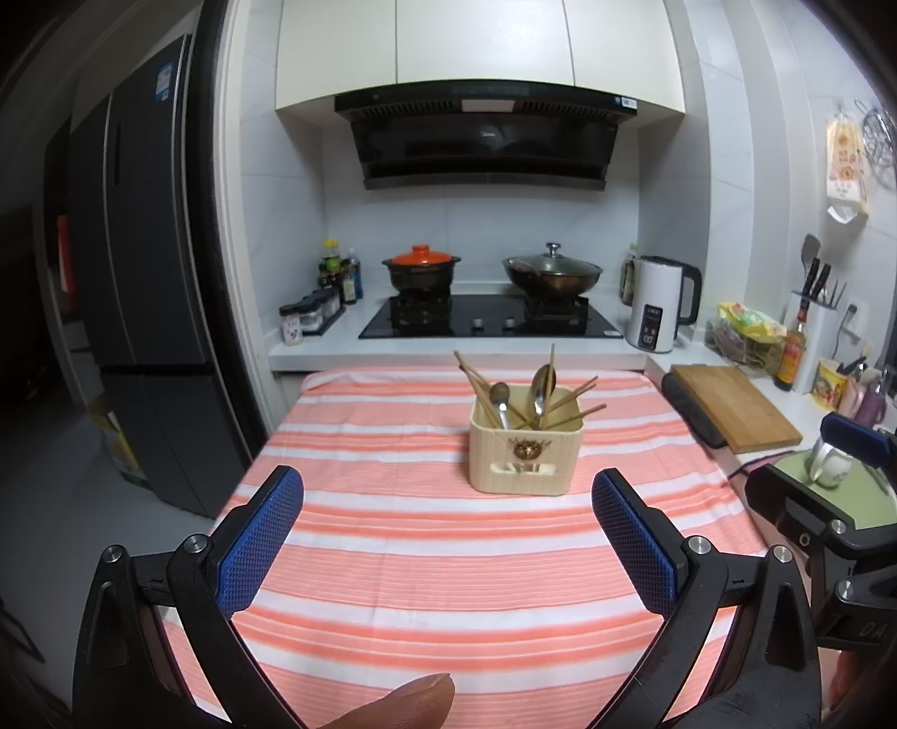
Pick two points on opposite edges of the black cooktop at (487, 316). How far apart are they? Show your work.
Actual size ≈ 73.9 cm
Edge pixels: (374, 316), (601, 316)
Size in pixels = 601 - 374 = 227 px
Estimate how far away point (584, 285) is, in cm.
95.1
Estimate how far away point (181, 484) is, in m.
1.126
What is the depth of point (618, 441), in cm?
58.5
